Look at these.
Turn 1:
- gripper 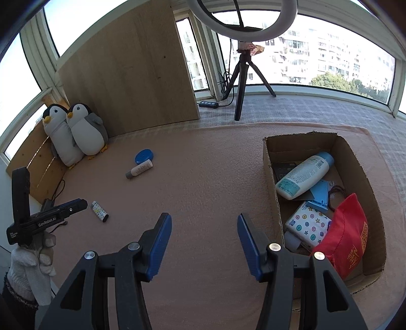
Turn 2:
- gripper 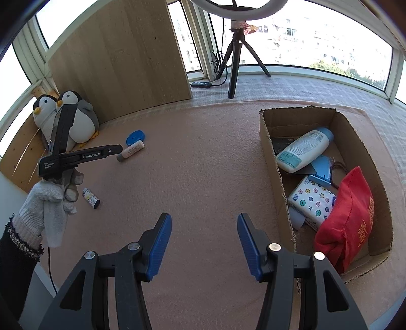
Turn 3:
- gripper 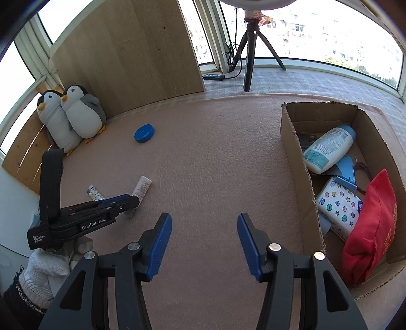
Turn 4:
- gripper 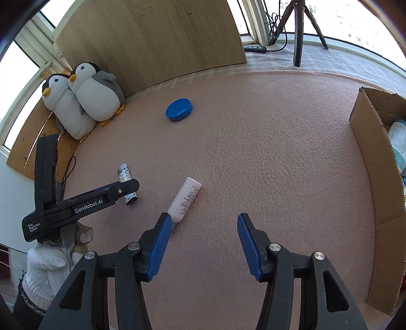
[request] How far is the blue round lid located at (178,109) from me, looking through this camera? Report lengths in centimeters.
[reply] It's about 25.5 cm away.
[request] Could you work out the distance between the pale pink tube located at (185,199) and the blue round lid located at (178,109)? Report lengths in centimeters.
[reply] Best guess: 16.4 cm.
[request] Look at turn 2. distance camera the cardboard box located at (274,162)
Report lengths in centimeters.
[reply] 17.5 cm or so.
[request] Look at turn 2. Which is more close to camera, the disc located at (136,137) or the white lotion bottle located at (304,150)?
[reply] The nearer one is the white lotion bottle.
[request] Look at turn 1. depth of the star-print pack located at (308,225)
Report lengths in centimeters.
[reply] 17.1 cm.
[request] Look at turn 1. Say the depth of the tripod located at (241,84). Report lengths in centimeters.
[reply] It's 34.8 cm away.
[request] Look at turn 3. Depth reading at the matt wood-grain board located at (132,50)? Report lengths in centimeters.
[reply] Roughly 29.1 cm.
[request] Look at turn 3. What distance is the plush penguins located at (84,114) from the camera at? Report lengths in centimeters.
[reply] Its depth is about 36.8 cm.
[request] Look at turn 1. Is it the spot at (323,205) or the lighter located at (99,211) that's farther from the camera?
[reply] It would be the lighter located at (99,211).
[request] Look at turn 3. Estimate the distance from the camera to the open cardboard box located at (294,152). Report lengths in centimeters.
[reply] It's roughly 16.9 cm from the lens.
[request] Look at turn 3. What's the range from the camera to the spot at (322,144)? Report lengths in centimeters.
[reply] 15.8 cm, roughly.
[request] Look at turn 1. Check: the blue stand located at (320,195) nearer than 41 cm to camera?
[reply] Yes.
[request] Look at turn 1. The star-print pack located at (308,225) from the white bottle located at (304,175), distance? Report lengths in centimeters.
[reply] Roughly 7.4 cm in a straight line.
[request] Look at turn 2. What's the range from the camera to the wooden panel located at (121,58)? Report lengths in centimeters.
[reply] The wooden panel located at (121,58) sits about 31.1 cm away.
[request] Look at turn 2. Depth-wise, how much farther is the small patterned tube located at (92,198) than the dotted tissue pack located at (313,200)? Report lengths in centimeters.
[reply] I'd say 12.5 cm.
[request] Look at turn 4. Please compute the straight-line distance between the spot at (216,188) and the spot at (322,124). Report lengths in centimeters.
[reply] Approximately 17.3 cm.
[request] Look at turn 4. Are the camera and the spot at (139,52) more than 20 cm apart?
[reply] Yes.
